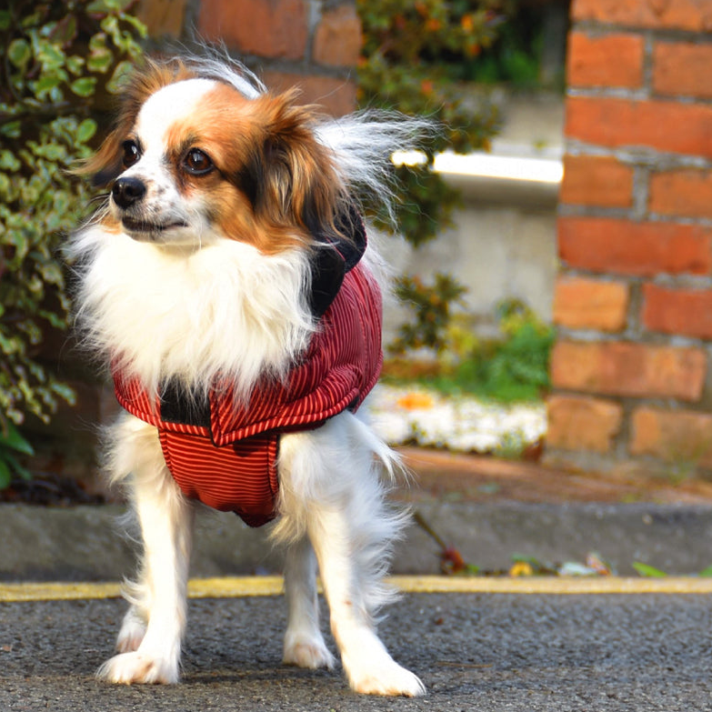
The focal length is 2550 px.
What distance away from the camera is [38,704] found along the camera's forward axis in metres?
4.60

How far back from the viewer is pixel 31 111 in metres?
7.02

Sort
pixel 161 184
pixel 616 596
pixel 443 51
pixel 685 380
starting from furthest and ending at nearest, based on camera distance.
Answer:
pixel 443 51 → pixel 685 380 → pixel 616 596 → pixel 161 184

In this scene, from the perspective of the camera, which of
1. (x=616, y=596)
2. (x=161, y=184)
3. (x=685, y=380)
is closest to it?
(x=161, y=184)

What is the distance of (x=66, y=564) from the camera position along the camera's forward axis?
663cm

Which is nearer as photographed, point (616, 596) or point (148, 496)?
point (148, 496)

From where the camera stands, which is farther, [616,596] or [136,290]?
[616,596]

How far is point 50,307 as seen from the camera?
7405 millimetres

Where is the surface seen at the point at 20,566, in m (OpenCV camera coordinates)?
(-0.86, 0.54, 6.52)

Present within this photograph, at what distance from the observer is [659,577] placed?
24.6 ft

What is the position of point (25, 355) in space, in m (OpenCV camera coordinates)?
(-0.94, 0.00, 7.22)

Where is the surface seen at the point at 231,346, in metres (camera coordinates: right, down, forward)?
(-0.23, -0.02, 4.74)

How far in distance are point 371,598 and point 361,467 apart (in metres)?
0.29

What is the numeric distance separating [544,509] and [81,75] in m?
1.97

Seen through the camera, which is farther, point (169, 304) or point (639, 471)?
point (639, 471)

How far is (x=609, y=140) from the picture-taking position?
9558 millimetres

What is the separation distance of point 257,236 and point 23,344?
92.0 inches

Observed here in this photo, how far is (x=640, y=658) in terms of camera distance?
19.1 ft

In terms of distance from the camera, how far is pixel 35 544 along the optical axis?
6617 millimetres

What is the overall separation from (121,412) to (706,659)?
149 centimetres

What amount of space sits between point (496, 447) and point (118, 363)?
5.40 meters

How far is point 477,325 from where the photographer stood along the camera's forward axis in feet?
59.2

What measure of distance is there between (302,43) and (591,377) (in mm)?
2315
